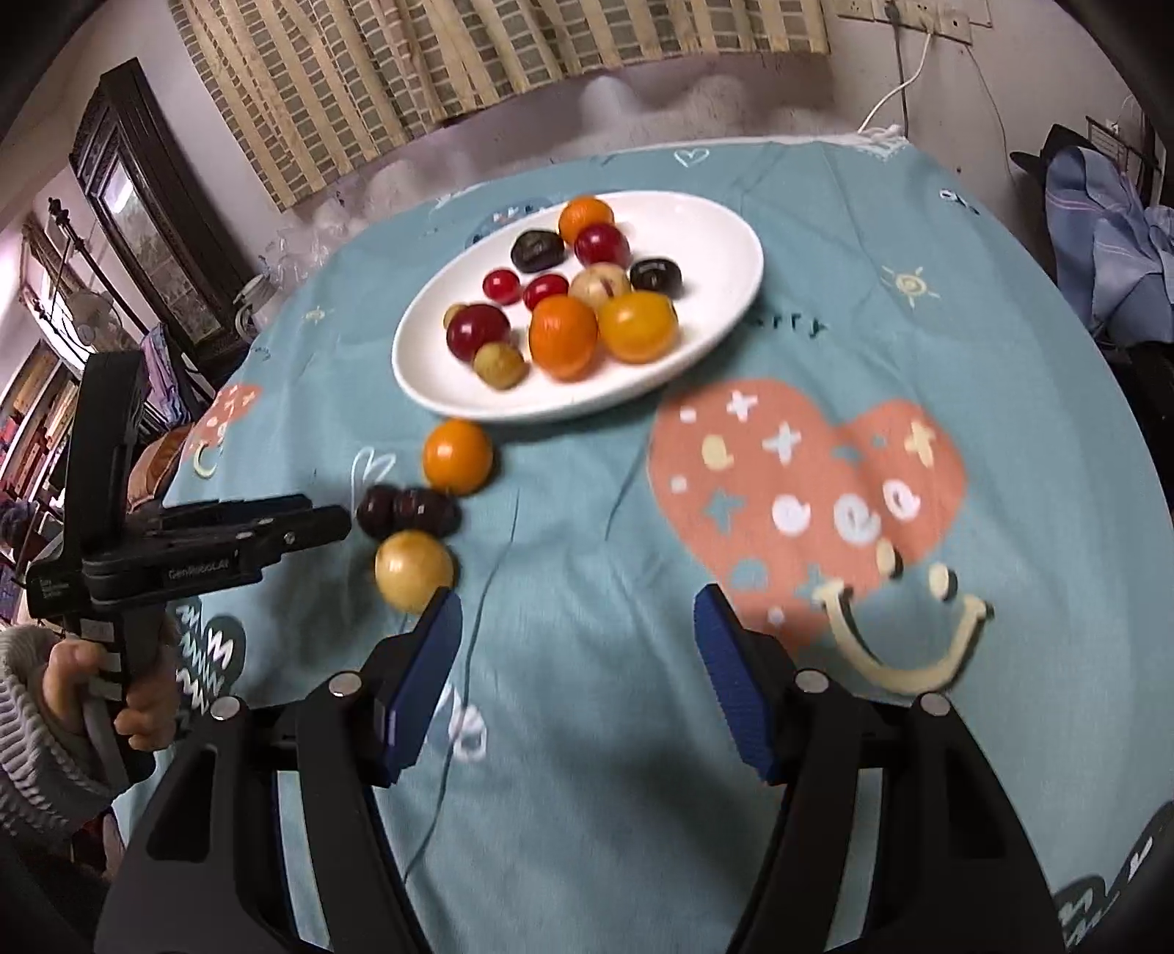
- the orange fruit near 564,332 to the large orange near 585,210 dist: 154 mm
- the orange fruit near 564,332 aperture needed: 37 mm
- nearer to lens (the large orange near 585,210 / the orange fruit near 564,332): the orange fruit
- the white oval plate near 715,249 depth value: 268 mm
